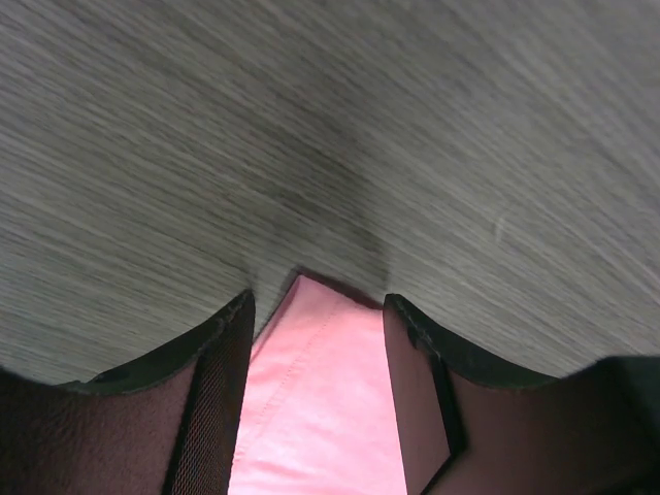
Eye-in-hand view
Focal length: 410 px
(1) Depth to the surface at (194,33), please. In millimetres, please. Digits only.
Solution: 109
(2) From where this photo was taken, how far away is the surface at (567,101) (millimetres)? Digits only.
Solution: 132
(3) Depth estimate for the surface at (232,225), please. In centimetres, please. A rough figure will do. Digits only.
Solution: 14
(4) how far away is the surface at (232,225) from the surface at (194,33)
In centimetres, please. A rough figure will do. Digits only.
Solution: 6
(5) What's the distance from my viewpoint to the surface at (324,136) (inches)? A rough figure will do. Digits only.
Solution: 5
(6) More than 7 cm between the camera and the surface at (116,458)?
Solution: no
